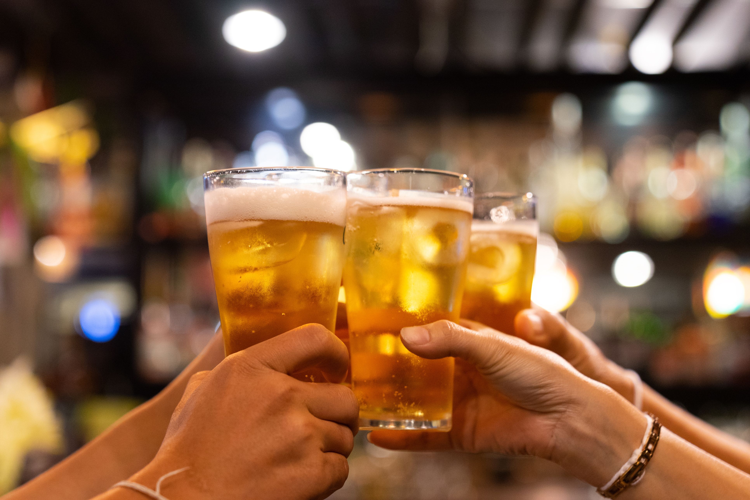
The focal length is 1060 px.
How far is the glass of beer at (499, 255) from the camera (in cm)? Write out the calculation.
Endpoints: (510, 193), (494, 328)
True size ≈ 9.0 cm
Size in pixels = √((510 − 494)² + (328 − 193)²) = 136 px
Depth = focal length × true size ÷ size in pixels = 1060 × 9.0 ÷ 136 = 70.1 cm
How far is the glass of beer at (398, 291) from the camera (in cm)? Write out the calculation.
Endpoints: (411, 168), (401, 428)
True size ≈ 14.9 cm
Size in pixels = √((411 − 401)² + (428 − 168)²) = 260 px
Depth = focal length × true size ÷ size in pixels = 1060 × 14.9 ÷ 260 = 60.7 cm
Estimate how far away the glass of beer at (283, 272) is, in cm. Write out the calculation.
Endpoints: (231, 168), (231, 354)
True size ≈ 10.1 cm
Size in pixels = 354 − 168 = 186 px
Depth = focal length × true size ÷ size in pixels = 1060 × 10.1 ÷ 186 = 57.6 cm
